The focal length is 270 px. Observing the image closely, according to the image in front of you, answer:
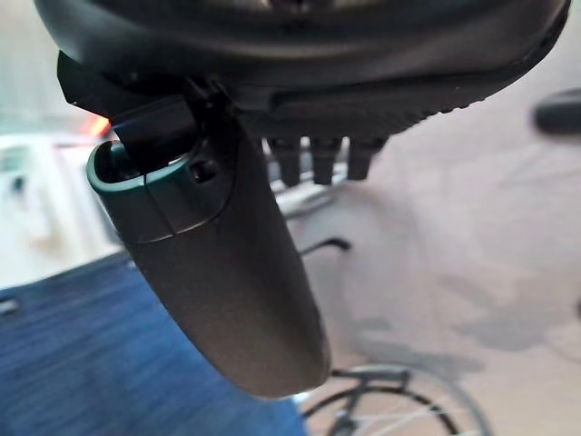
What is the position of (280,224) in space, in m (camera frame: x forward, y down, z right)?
(0.077, -0.001, -0.003)

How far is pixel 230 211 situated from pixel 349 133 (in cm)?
4.0

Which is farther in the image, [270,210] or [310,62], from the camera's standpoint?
[270,210]

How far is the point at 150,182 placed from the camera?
0.055 metres

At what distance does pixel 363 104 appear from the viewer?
62 millimetres

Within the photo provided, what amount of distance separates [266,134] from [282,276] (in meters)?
0.039

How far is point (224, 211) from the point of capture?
6.1cm

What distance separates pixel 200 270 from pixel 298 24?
52mm

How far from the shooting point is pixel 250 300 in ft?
0.235

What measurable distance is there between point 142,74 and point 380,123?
0.055 m

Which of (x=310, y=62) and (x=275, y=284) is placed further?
(x=275, y=284)

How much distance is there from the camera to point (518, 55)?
51 millimetres

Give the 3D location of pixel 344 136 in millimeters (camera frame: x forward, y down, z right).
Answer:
(78, -26, 16)

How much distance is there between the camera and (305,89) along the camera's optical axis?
0.188 feet

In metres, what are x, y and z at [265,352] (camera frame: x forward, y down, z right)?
(0.082, 0.038, -0.007)

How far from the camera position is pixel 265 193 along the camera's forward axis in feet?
0.233

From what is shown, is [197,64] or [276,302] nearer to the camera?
[197,64]

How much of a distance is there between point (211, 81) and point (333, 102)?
26 mm

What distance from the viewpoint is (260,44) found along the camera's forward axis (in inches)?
1.73

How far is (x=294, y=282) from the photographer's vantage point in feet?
0.259
